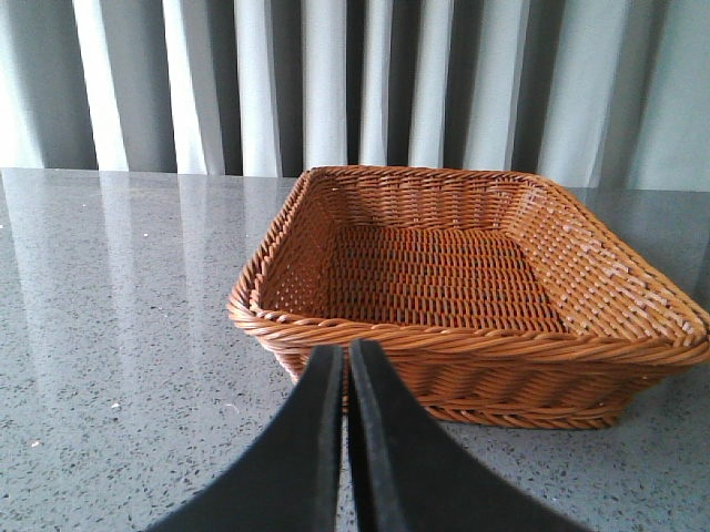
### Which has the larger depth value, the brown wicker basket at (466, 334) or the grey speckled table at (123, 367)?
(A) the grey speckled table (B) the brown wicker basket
(A) the grey speckled table

